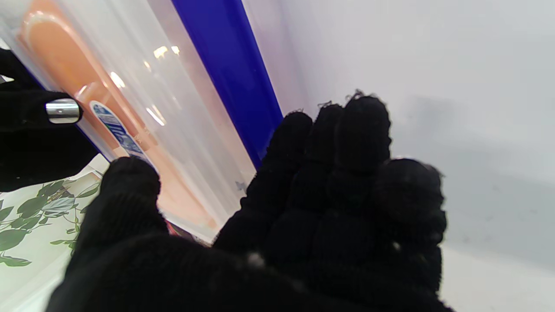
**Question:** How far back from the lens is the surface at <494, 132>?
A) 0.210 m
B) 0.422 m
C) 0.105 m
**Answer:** C) 0.105 m

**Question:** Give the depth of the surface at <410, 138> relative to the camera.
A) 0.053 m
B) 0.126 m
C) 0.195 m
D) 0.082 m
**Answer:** B) 0.126 m

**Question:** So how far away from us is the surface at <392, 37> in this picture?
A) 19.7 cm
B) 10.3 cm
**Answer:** B) 10.3 cm

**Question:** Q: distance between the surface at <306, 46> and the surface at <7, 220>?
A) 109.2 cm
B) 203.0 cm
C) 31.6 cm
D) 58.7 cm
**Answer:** A) 109.2 cm

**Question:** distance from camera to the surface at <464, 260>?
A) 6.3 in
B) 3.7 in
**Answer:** A) 6.3 in

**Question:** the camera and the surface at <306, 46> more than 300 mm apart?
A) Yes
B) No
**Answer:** B) No

